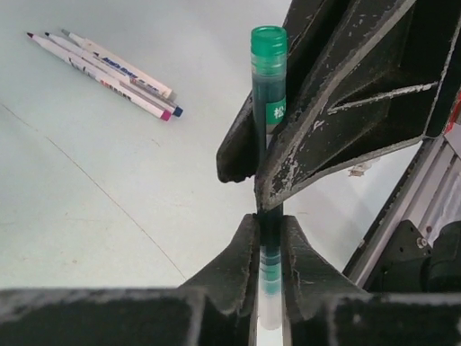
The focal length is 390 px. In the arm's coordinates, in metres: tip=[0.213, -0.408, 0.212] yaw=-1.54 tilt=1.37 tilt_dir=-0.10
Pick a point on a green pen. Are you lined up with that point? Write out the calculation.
Green pen: at (268, 36)
Where the gripper would land, going straight down: (133, 294)
Error right in the picture ≈ -0.037 m, after correcting for the viewing angle (in raw pixels, the point is right of the landing spot)
Error up in the picture ≈ 0.028 m
Picture right, in the arm's axes = (cos(yaw), sin(yaw)) = (cos(-1.54), sin(-1.54)) = (0.031, -1.000)
Picture up, in the arm's axes = (-sin(yaw), cos(yaw)) = (1.000, 0.031)
Move = error right · picture right + error up · picture up = -0.037 · (0.031, -1.000) + 0.028 · (1.000, 0.031) = (0.027, 0.038) m
Target = tip + move = (0.213, -0.408) + (0.027, 0.038) = (0.240, -0.370) m
Distance to move = √(0.027² + 0.038²) = 0.047 m
Lined up (within 0.02 m)? 0.047 ≥ 0.02, so no
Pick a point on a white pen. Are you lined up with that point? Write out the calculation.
White pen: at (80, 65)
Where the gripper would land, going straight down: (133, 294)
Error right in the picture ≈ -0.078 m
Error up in the picture ≈ 0.186 m
Picture right, in the arm's axes = (cos(yaw), sin(yaw)) = (cos(-1.54), sin(-1.54)) = (0.031, -1.000)
Picture up, in the arm's axes = (-sin(yaw), cos(yaw)) = (1.000, 0.031)
Move = error right · picture right + error up · picture up = -0.078 · (0.031, -1.000) + 0.186 · (1.000, 0.031) = (0.184, 0.084) m
Target = tip + move = (0.213, -0.408) + (0.184, 0.084) = (0.397, -0.324) m
Distance to move = √(0.184² + 0.084²) = 0.202 m
Lined up (within 0.02 m)? 0.202 ≥ 0.02, so no
